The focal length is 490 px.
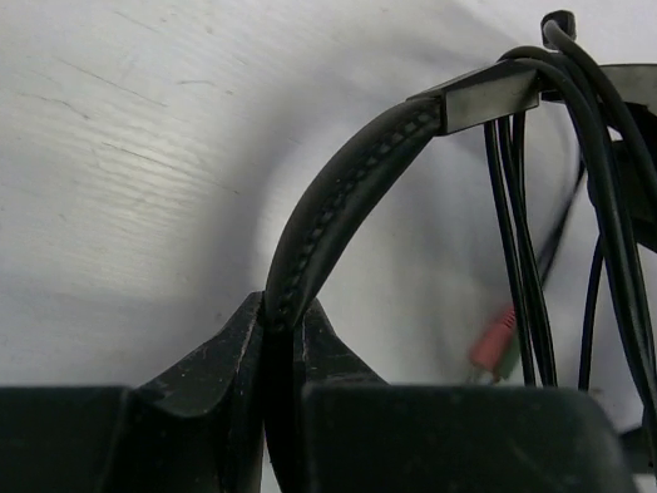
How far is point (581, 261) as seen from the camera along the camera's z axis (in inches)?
9.84

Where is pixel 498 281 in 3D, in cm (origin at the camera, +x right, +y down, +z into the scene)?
(7.5, 1.6, 22.0)

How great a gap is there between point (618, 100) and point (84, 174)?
0.447ft

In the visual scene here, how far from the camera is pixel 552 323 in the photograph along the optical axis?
243 millimetres

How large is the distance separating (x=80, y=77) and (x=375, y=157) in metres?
0.083

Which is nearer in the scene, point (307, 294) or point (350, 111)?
point (307, 294)

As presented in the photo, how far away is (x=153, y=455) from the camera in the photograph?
0.133 ft

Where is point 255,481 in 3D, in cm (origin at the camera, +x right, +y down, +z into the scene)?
(-1.4, 4.3, 9.0)

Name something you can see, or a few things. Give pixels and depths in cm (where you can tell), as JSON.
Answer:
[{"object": "thin black cord", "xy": [520, 246]}, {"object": "padded headband", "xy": [344, 190], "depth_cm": 11.2}]

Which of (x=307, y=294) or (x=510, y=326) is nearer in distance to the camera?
(x=307, y=294)

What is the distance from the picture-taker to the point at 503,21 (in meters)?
0.206

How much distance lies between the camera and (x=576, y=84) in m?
0.120

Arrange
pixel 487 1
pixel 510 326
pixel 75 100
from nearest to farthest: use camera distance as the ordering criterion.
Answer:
pixel 75 100
pixel 487 1
pixel 510 326

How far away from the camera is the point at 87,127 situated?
0.130m

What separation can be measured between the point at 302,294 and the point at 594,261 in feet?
0.623

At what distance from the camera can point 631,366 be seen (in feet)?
0.419

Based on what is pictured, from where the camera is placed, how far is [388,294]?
0.622ft

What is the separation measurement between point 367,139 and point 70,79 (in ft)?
0.267
